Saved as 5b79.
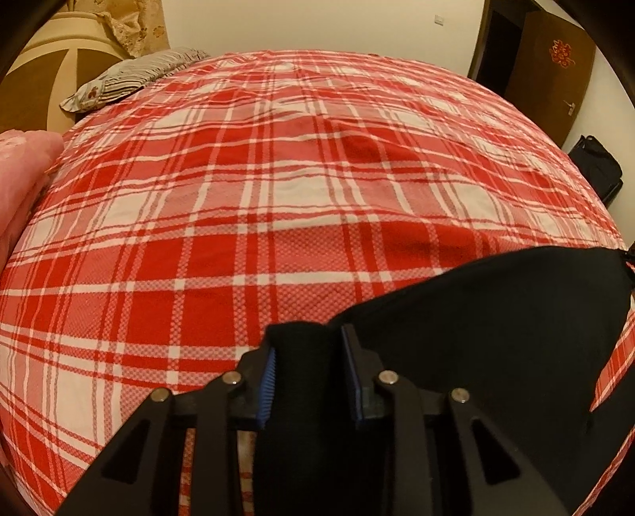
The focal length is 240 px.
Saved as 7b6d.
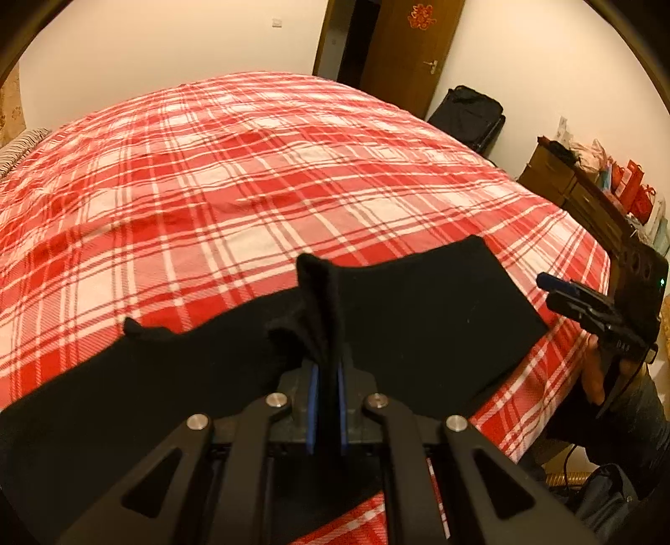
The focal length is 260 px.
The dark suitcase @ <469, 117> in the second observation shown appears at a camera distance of 159 cm.
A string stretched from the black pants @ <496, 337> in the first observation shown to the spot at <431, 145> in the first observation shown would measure 23 cm.
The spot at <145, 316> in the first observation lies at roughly 12 cm from the camera.
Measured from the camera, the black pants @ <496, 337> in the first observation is 11 cm away.
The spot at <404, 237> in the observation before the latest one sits 15 cm from the camera.
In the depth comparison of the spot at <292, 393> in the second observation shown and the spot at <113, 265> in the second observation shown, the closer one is the spot at <292, 393> in the second observation shown.
